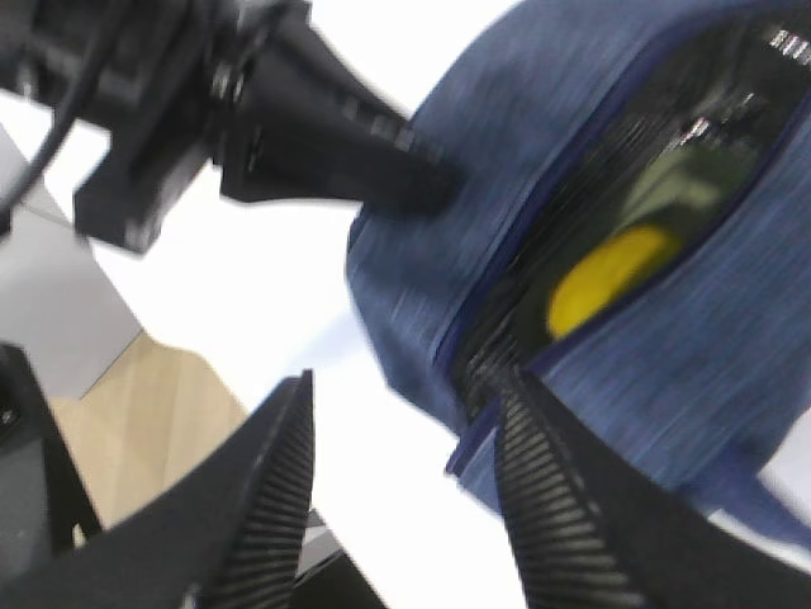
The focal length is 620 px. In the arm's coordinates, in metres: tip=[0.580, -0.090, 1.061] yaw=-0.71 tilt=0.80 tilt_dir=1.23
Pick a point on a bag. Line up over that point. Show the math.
Bag: at (581, 215)
Where the gripper would land: (556, 453)
Error right in the image ≈ 0.034 m
Error up in the image ≈ 0.078 m
Image right, in the arm's axes = (cos(yaw), sin(yaw)) = (cos(-0.71), sin(-0.71)) = (0.758, -0.652)
Image up, in the arm's axes = (-sin(yaw), cos(yaw)) = (0.652, 0.758)
Move = error right × image right + error up × image up = 0.034 × (0.758, -0.652) + 0.078 × (0.652, 0.758) = (0.077, 0.037) m
New position = tip + move = (0.580, -0.090) + (0.077, 0.037) = (0.657, -0.053) m
Length of the move = √(0.077² + 0.037²) = 0.085 m
Lined up already (within 0.02 m)? 0.085 ≥ 0.02, so no
